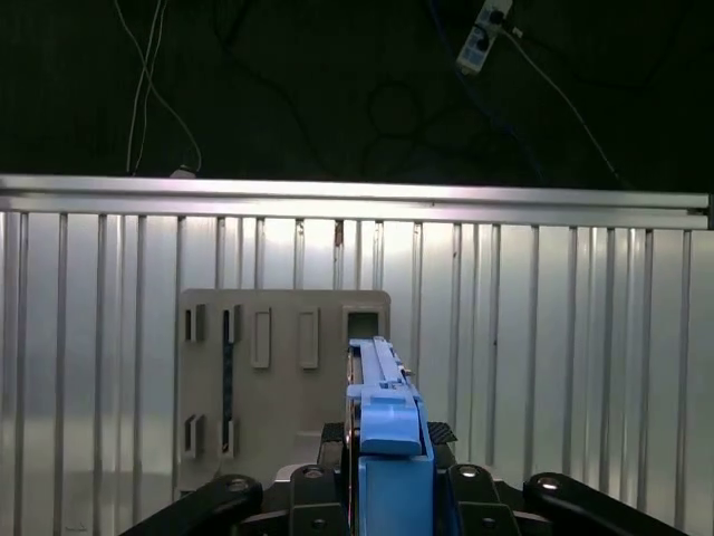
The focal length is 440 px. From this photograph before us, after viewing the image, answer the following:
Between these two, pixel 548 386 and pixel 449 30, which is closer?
pixel 548 386

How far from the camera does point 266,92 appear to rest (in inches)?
50.00

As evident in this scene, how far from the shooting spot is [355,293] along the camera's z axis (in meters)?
0.439

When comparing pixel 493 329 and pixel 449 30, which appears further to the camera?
pixel 449 30

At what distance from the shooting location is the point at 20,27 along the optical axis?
1283 mm

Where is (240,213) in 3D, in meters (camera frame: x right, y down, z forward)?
(-0.114, -0.059, 0.445)

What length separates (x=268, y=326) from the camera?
0.430m

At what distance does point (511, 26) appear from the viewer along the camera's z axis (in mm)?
1265

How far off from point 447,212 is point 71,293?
38.7cm

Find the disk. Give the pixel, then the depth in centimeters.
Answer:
[385,419], 12.7 centimeters

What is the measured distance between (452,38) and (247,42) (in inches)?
23.30

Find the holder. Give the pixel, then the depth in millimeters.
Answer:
(285,380), 436 millimeters

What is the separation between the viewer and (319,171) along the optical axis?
126.7 cm

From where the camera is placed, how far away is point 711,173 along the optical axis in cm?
126.2

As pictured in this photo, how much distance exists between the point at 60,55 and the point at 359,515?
161.0 cm

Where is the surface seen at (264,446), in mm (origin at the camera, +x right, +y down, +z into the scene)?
(-88, 171, 437)

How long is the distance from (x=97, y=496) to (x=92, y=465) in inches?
1.27

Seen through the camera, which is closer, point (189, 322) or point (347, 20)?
point (189, 322)

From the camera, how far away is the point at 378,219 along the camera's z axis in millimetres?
447
